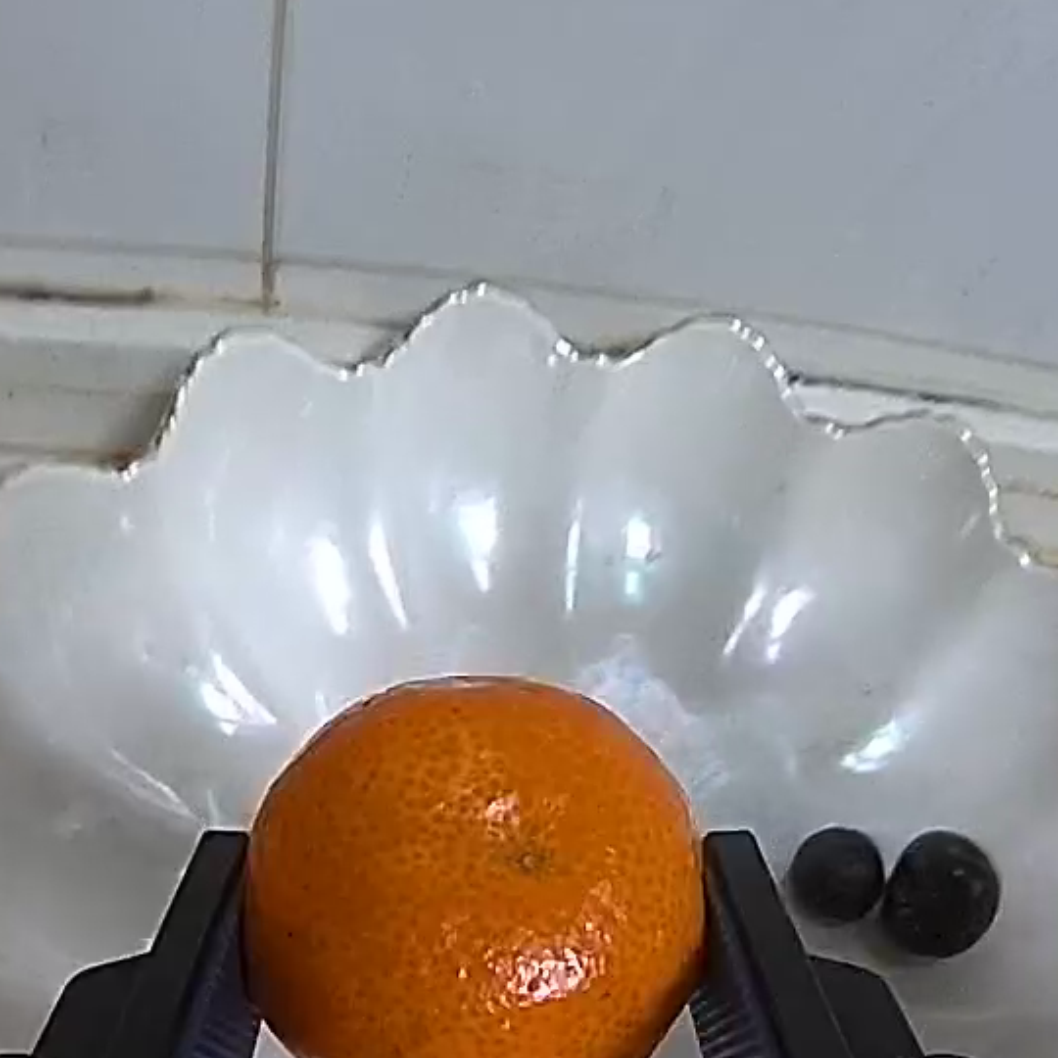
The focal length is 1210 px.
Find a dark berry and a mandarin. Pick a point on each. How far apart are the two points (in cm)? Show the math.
Dark berry: pixel (939, 906), depth ≈ 24.4 cm
Mandarin: pixel (471, 863), depth ≈ 9.8 cm
Difference in the image plane ≈ 11.6 cm
Depth difference = 24.4 - 9.8 = 14.6 cm
Straight-line distance = sqrt(difference in the image plane^2 + depth difference^2) = sqrt(11.6^2 + 14.6^2) = 18.6 cm
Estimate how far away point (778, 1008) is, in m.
0.085
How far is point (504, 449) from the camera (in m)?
0.290
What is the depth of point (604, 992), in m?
0.096
